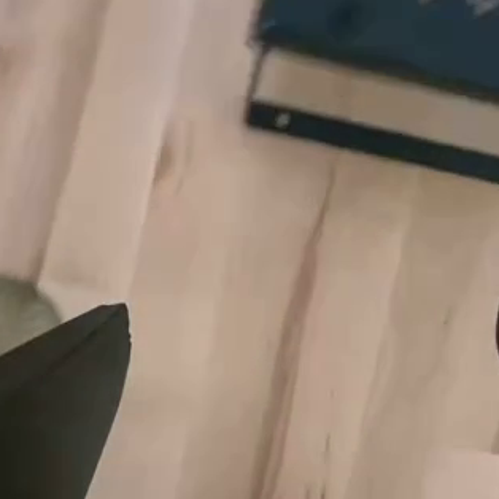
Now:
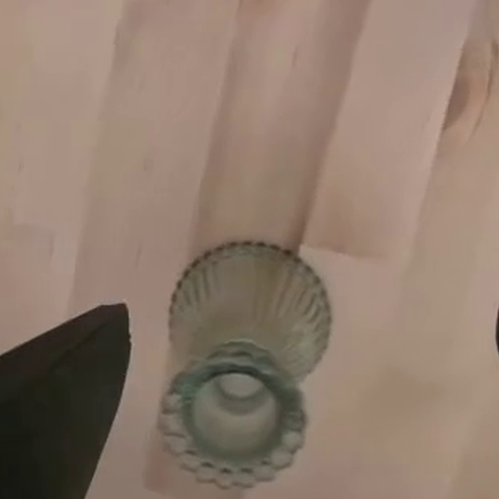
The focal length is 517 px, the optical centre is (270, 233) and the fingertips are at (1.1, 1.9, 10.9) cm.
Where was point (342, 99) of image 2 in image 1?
[71, 160]
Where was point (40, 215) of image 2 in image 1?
out of view
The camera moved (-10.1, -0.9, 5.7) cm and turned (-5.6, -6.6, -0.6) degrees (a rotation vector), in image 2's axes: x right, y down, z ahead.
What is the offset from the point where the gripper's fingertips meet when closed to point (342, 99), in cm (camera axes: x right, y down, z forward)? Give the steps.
In image 1: (71, 160)
Lens distortion: small
With the camera's turn undone = (71, 160) rotated by (5.6, 6.6, 0.6) degrees = (135, 109)
Parallax in x = 135 - 342 = -207 px
Pixels from centre = 135 - 270 = -135 px
Depth = (focal length × move right - pixels from centre × move ahead) / parallax = (517 × (-10.1) - (-135) × 5.7) / (-207) = (-5221.7 - (-769.5)) / (-207) = -4452.2 / (-207) = 21.5 cm
Right of the camera = (x - centre x) × depth / focal length = (342 - 270) × 21.5 / 517 = 3.0 cm
Down from the camera = (y - centre y) × depth / focal length = (99 - 233) × 21.5 / 517 = -5.6 cm
Offset = (right, down, depth) - fingertips = (3.0, -5.6, 21.5) - (1.1, 1.9, 10.9) = (1.9, -7.5, 10.6) cm
Between the fingers? no
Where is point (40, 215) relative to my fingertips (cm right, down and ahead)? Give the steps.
In image 1: out of view, so can't triangulate
Estimated depth ≈ 22.4 cm
Right of the camera = (x - centre x) × depth / focal length = (40 - 270) × 22.4 / 517 = -10.0 cm
Down from the camera = (y - centre y) × depth / focal length = (215 - 233) × 22.4 / 517 = -0.8 cm
Offset = (right, down, depth) - fingertips = (-10.0, -0.8, 22.4) - (1.1, 1.9, 10.9) = (-11.1, -2.7, 11.5) cm
Between the fingers? no
